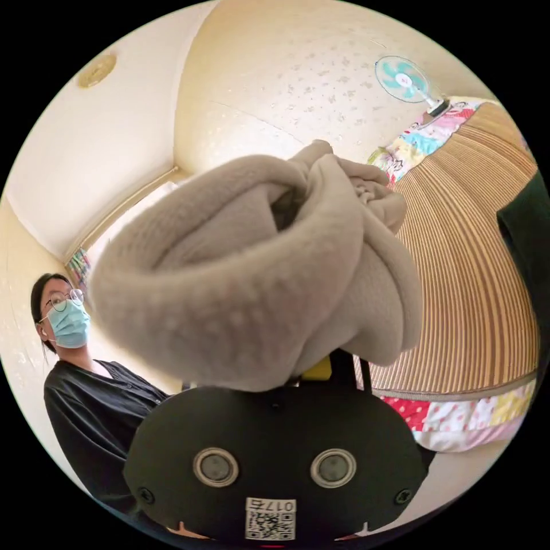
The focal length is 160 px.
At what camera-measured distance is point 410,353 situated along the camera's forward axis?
27.1cm

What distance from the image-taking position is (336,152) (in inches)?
48.98

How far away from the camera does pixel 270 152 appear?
1.52 m
